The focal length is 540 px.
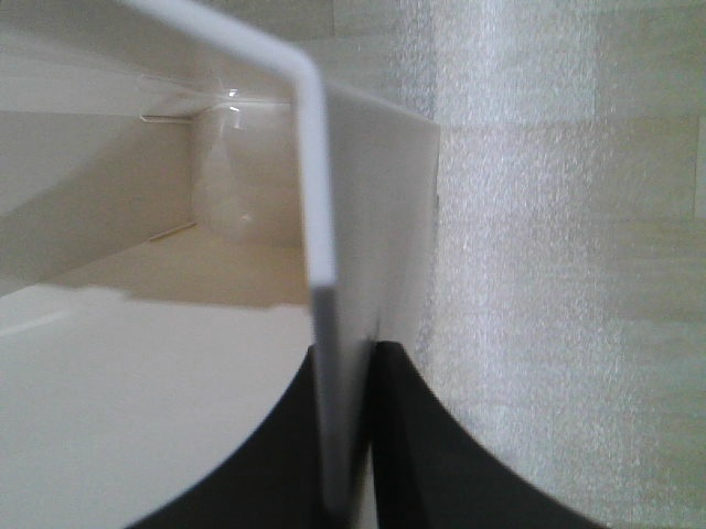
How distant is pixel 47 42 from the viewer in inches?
4.29

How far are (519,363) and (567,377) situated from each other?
65 mm

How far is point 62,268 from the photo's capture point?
1.475ft

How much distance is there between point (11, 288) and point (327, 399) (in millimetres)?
434

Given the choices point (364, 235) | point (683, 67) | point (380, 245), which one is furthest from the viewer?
point (683, 67)

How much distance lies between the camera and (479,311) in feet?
2.48

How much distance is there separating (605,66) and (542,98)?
3.22 inches

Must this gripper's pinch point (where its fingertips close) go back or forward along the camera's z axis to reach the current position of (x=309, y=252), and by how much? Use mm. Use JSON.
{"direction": "back", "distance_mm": 45}

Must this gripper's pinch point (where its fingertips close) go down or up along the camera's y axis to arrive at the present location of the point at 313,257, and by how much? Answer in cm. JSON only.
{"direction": "up", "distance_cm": 2.9}

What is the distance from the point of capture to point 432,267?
753 mm

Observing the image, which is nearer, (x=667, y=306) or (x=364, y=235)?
(x=364, y=235)

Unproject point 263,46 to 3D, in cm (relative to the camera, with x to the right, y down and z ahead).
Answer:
(-1.5, -3.2, 8.6)

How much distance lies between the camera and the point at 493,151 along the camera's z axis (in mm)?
724

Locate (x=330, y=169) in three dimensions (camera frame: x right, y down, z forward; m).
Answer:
(-0.004, -0.011, 0.075)

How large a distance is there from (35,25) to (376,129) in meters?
0.07

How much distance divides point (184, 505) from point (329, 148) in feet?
0.15

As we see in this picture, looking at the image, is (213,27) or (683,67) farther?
(683,67)

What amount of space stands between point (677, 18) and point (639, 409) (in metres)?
0.50

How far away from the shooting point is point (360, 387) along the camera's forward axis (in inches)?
4.05

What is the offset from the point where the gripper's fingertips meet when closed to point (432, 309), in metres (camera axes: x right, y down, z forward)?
(0.107, 0.058, 0.646)

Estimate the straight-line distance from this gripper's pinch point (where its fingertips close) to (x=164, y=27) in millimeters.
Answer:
92

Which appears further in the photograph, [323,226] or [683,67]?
[683,67]

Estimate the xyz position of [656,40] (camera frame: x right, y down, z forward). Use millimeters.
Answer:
(367, -255, 673)

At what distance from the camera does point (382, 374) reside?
0.10 meters

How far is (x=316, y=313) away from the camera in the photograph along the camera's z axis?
7.9cm

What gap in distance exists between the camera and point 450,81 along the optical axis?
72.7 centimetres

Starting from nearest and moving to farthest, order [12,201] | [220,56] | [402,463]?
[402,463], [220,56], [12,201]
